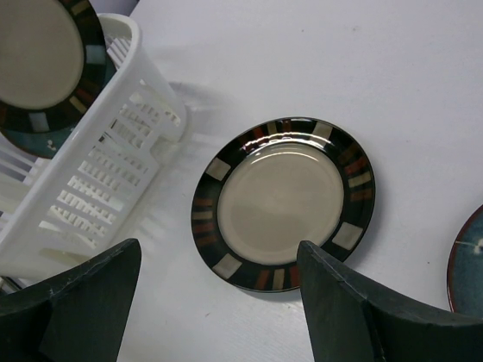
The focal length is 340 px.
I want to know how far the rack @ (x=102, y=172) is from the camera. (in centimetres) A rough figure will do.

45 centimetres

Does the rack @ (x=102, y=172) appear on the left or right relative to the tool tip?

left

